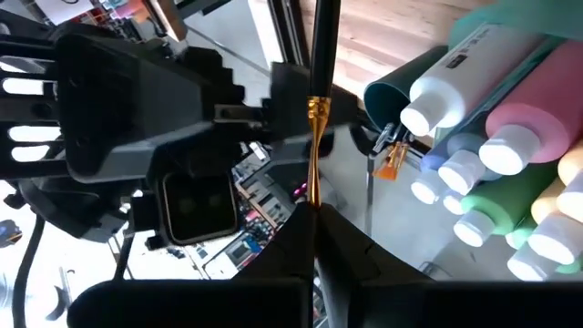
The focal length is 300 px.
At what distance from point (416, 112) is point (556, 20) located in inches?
4.97

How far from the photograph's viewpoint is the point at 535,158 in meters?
0.19

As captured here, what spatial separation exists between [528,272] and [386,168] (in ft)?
0.52

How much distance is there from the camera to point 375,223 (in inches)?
123.75

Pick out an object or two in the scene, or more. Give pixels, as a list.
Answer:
- thin paintbrush [318, 133]

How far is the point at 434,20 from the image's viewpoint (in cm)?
34.8

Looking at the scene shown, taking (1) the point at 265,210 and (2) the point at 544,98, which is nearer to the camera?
(2) the point at 544,98

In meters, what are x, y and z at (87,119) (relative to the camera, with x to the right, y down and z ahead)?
(-0.088, -0.020, 0.124)

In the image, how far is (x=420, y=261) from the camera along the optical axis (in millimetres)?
2855

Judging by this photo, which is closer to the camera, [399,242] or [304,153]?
[304,153]

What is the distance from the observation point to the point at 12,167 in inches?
5.15

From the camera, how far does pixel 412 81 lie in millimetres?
318

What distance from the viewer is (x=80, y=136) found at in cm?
12.5

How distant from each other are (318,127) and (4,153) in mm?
140

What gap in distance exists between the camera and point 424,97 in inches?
9.13

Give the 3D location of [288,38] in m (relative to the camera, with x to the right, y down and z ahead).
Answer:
(-0.010, -0.253, 0.577)

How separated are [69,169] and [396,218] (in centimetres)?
279.2

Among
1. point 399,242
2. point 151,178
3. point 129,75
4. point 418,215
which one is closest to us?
point 129,75
